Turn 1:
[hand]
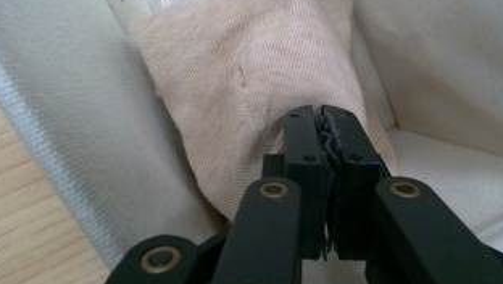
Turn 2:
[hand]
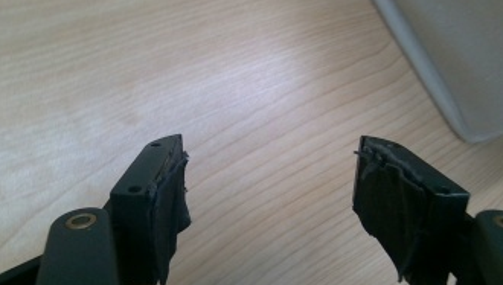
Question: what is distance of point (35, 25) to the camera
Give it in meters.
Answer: 0.145

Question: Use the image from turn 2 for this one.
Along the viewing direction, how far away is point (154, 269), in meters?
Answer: 0.074

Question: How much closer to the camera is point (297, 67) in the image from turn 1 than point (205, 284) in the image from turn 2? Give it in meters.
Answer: 0.028

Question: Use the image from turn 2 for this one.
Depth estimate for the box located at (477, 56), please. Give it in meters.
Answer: 0.165

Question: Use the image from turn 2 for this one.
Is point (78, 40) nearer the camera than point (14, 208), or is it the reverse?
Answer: point (14, 208)

